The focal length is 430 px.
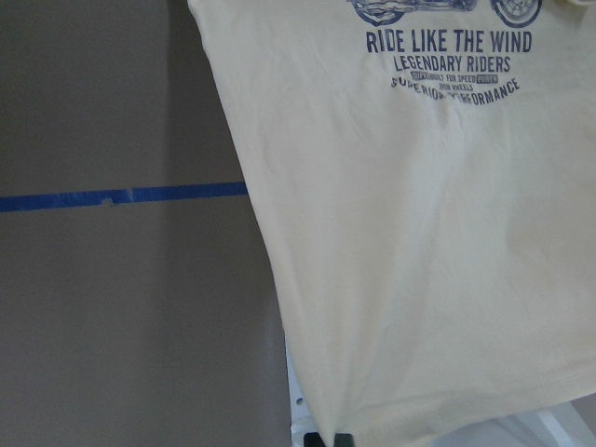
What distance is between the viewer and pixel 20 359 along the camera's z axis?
0.981 ft

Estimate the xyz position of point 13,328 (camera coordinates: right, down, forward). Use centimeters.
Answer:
(-19.5, 7.0, 29.5)

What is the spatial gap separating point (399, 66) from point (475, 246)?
14.6cm

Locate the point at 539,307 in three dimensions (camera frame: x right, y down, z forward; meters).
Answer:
(0.185, 0.063, 0.331)

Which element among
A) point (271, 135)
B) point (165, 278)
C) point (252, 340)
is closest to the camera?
point (271, 135)

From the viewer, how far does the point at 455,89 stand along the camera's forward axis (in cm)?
33.6

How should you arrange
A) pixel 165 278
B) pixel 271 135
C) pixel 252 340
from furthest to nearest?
pixel 252 340 → pixel 165 278 → pixel 271 135

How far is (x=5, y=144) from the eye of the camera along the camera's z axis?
0.944ft

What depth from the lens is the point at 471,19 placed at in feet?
1.11

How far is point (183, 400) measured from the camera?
0.33m

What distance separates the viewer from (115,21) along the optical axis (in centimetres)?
29.4

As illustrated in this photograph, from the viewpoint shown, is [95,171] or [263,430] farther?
[263,430]

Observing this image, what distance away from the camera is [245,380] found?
34.2 centimetres

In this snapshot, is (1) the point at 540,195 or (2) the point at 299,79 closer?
(2) the point at 299,79

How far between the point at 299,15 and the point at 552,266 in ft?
0.89

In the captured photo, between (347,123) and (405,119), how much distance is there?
4.5cm

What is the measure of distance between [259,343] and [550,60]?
0.34 m

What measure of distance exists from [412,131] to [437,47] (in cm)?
7.3

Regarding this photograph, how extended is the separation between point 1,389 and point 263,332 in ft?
0.61

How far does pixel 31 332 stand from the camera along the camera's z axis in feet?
0.98

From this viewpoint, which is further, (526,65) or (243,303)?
(526,65)

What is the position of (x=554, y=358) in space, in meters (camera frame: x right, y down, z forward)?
(0.190, 0.098, 0.319)

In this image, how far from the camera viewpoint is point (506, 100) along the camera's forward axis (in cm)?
35.6
